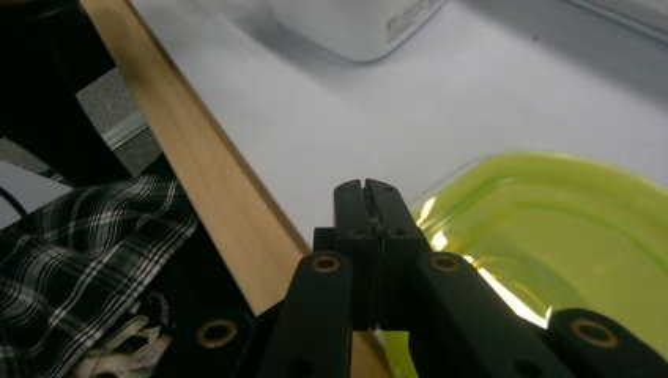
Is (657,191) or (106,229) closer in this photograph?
(657,191)

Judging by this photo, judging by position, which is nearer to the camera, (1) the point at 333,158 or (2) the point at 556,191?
(2) the point at 556,191

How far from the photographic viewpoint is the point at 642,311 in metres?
0.147

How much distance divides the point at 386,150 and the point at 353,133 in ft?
0.082

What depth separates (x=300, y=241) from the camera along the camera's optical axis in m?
0.193

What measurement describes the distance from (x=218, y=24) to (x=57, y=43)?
18.0 cm

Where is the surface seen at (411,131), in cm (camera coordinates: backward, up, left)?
(-21.0, 3.5, -4.8)

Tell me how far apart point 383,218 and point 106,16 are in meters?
0.407

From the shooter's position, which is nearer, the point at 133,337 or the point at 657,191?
the point at 657,191

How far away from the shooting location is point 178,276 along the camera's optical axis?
25.9cm

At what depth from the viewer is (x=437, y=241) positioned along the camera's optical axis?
176 millimetres

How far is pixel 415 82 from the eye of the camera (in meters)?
0.227

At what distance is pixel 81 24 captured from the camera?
1.109ft

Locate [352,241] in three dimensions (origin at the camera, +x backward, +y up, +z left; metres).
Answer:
(-0.078, -0.012, -0.004)

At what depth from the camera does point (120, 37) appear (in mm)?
324

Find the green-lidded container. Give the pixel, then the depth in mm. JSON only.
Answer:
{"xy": [566, 235], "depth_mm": 167}

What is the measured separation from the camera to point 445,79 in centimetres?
22.4

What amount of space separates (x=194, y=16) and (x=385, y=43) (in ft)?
0.620
